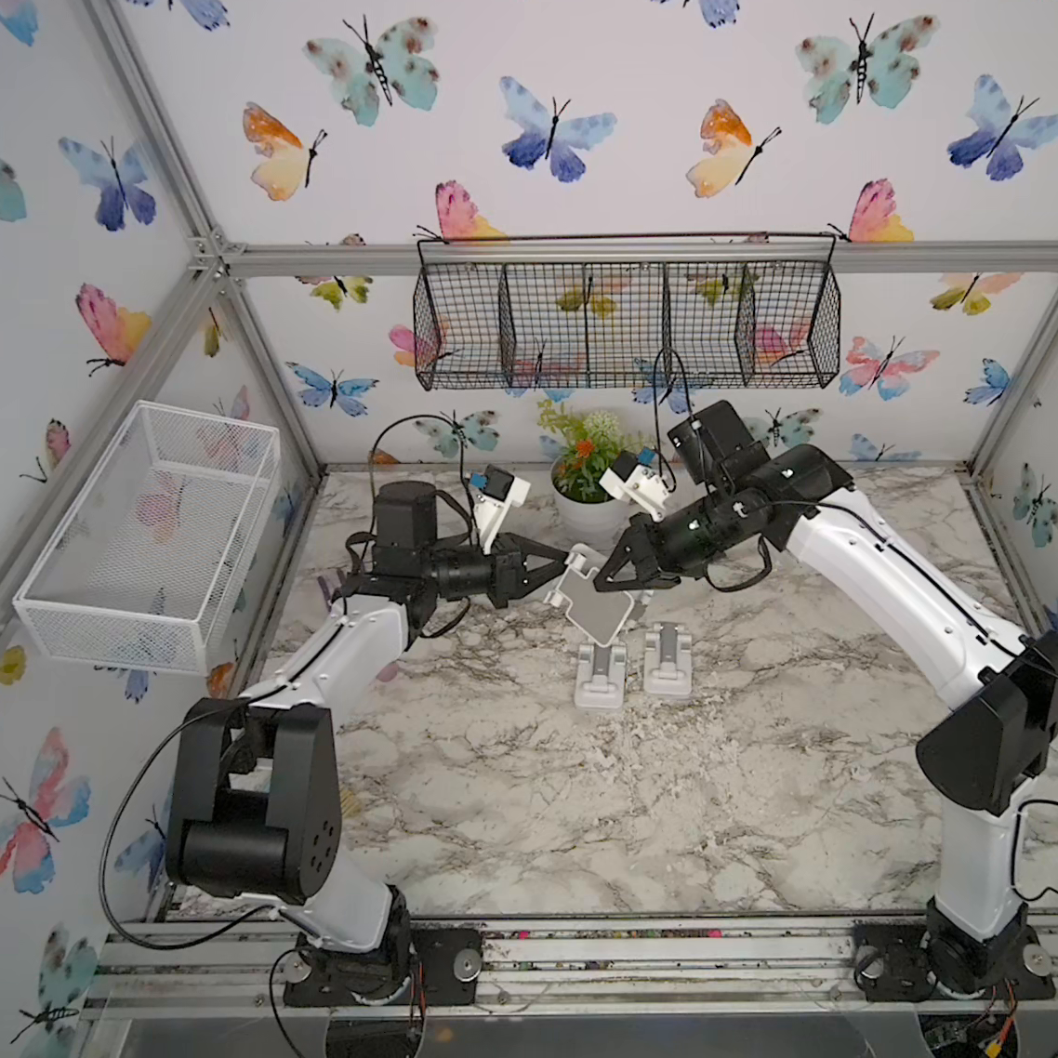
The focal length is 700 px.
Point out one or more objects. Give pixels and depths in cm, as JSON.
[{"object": "grey folding phone stand", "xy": [668, 651], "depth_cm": 98.0}]
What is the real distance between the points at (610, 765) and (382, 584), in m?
0.40
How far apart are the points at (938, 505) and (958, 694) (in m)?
0.77
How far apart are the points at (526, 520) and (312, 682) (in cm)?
67.2
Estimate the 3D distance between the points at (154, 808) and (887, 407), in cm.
120.2
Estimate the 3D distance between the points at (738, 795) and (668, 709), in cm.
14.1
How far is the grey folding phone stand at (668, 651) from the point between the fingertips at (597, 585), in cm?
27.0
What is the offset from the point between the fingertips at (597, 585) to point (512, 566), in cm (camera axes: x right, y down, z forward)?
-9.0, -2.0, -0.3
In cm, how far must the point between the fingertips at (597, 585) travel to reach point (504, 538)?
12.0
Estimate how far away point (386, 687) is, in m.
0.97
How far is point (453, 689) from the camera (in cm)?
96.8
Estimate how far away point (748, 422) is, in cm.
121.2
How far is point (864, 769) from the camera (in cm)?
89.7
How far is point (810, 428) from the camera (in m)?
1.22
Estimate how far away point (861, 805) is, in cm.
86.7
